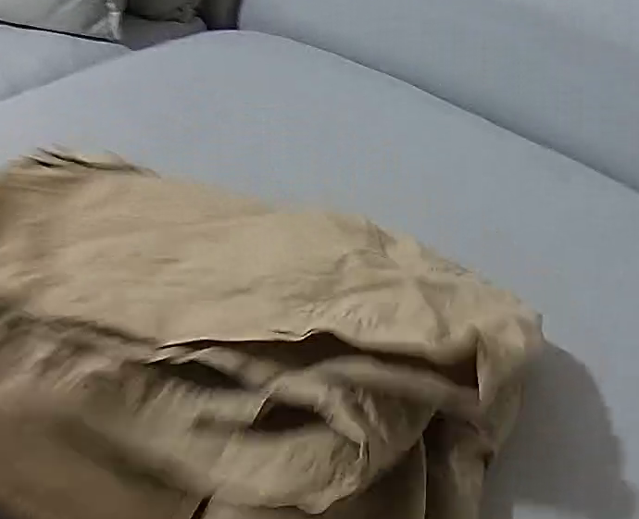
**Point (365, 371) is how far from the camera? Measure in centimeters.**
Approximately 21.0 cm.

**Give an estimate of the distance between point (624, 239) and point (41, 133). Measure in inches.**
Approximately 20.7 in.

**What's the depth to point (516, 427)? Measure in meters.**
Approximately 0.354 m.

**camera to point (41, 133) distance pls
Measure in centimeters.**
Approximately 62.1 cm.

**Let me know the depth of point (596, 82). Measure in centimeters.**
Approximately 54.3 cm.

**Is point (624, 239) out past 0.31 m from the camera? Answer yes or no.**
Yes.

